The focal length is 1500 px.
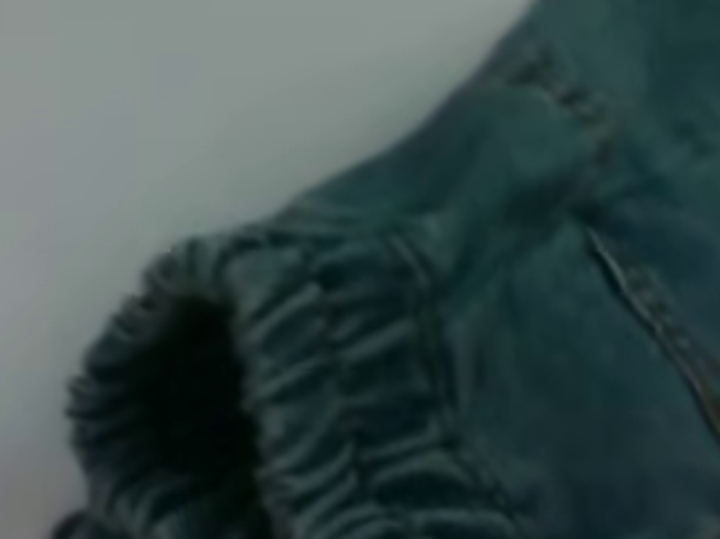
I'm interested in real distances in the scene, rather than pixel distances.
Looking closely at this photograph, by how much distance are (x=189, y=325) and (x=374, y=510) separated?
45 mm

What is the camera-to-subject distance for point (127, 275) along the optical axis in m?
0.316

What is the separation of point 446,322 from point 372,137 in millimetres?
83

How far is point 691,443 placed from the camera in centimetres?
28.8

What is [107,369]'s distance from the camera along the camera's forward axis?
0.266 metres

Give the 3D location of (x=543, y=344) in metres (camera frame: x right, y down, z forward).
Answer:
(0.035, 0.014, 0.299)

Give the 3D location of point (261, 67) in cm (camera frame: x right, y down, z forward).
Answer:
(-2.5, -5.1, 37.9)

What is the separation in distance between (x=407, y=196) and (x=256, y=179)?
4.9 centimetres

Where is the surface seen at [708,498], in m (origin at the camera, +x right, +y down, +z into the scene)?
(0.060, 0.040, 0.278)

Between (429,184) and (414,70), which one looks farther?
(414,70)

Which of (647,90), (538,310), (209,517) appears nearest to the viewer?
(209,517)

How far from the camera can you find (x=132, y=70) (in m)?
0.371

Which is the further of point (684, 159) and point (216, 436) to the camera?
point (684, 159)

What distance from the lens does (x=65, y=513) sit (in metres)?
0.270

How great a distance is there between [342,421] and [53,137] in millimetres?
121

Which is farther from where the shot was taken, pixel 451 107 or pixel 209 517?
pixel 451 107

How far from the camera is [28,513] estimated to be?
0.882 ft

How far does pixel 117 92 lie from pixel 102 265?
63 millimetres

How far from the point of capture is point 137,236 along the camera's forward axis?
0.326 meters

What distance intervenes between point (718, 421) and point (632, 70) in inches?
4.09

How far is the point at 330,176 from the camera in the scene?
34.9 cm

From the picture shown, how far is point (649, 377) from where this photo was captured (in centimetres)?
29.9

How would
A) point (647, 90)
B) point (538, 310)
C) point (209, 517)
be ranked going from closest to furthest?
point (209, 517) → point (538, 310) → point (647, 90)
